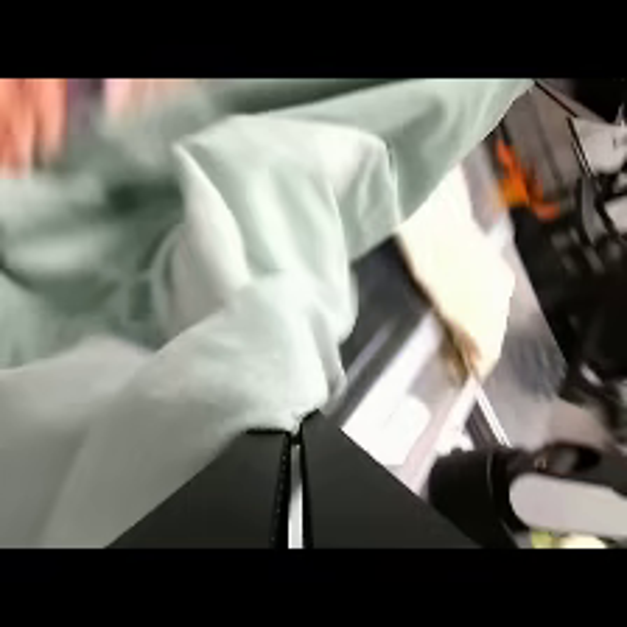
The scene depth at the spot at pixel (541, 258) is 1.93 m.
A string stretched from the spot at pixel (508, 415) to the spot at pixel (463, 275) would measure 0.22 m.
In camera coordinates, the spot at pixel (446, 359) has a depth of 0.86 m.
The depth of the spot at pixel (454, 261) is 0.83 m.
In this photo, of the spot at pixel (463, 275) and the spot at pixel (552, 510), the one closer to the camera is the spot at pixel (552, 510).
